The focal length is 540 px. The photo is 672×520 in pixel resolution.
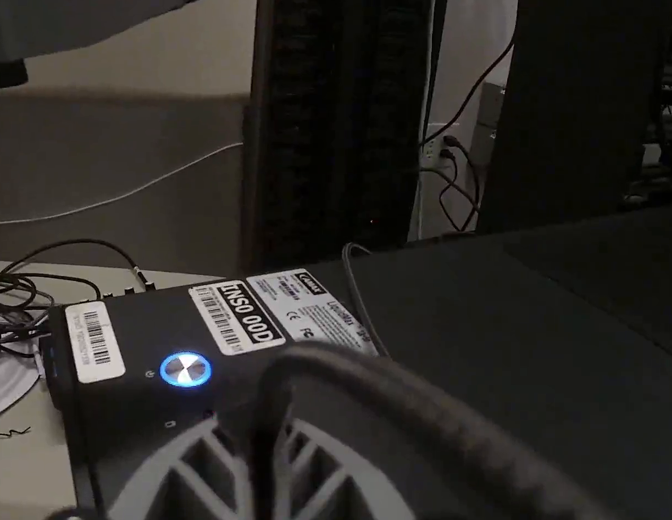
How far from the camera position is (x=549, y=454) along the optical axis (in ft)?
0.543

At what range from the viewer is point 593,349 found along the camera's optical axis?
222 mm

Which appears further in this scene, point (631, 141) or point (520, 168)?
point (520, 168)

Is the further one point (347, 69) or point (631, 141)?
point (347, 69)

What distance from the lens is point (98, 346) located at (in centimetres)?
18.3

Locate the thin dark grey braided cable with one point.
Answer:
[460, 429]

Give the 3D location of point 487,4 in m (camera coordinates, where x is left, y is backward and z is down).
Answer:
(-0.368, -1.281, -0.612)

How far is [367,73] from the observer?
3.245 feet

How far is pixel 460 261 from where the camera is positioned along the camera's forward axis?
0.281 meters

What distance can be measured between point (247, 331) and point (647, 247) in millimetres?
257

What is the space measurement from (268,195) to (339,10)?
1.148ft

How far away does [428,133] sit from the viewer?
1331 mm

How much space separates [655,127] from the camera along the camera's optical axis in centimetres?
38.8

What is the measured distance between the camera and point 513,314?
0.786ft

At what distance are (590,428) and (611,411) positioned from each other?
1.6cm

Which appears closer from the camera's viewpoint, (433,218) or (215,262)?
(215,262)

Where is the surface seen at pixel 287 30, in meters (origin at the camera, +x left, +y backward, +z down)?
(0.078, -0.901, -0.395)

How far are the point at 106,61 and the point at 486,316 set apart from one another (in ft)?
1.905
